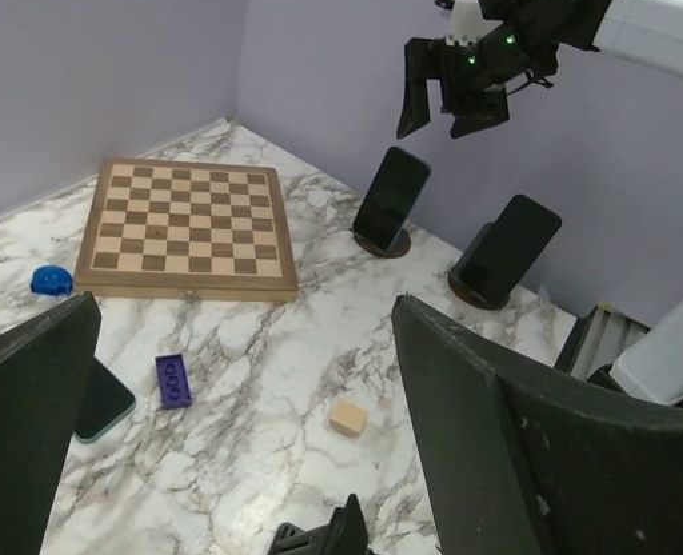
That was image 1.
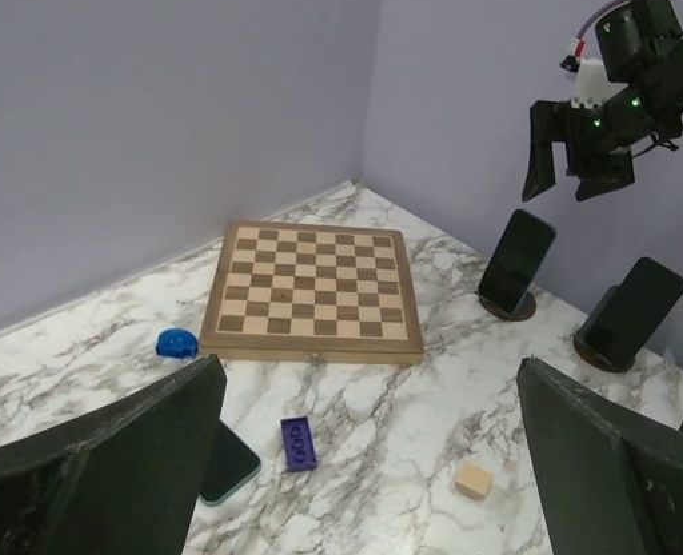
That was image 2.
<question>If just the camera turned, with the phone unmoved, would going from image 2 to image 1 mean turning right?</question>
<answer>Yes.</answer>
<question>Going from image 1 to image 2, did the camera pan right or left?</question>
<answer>Left.</answer>
